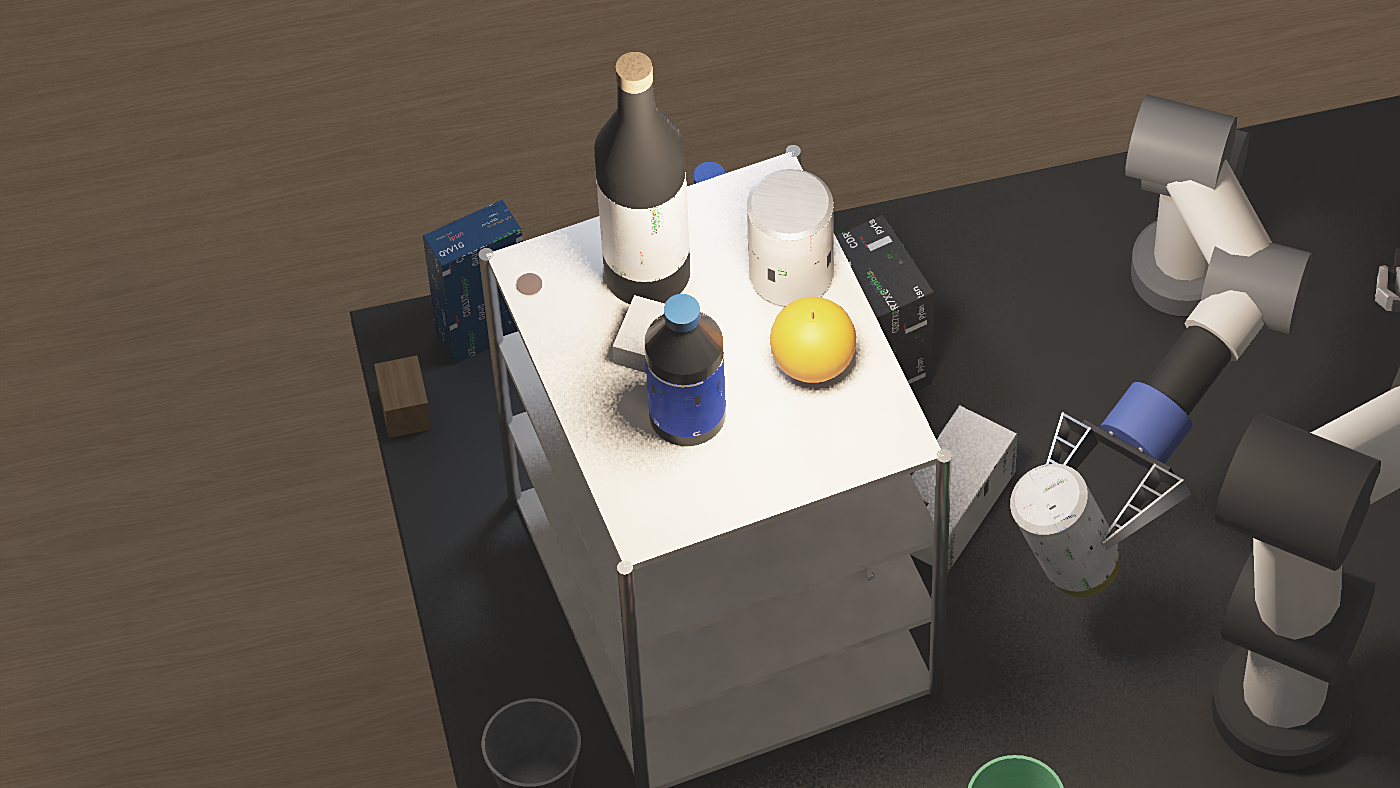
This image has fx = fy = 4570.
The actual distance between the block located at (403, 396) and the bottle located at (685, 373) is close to 0.63 m.
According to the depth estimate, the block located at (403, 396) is 4.37 m from the camera.
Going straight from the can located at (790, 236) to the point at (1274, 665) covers 0.61 m.
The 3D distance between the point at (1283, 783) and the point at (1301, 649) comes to 0.21 m.
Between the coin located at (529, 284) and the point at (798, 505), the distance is 0.32 m.
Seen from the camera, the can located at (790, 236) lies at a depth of 3.88 m.
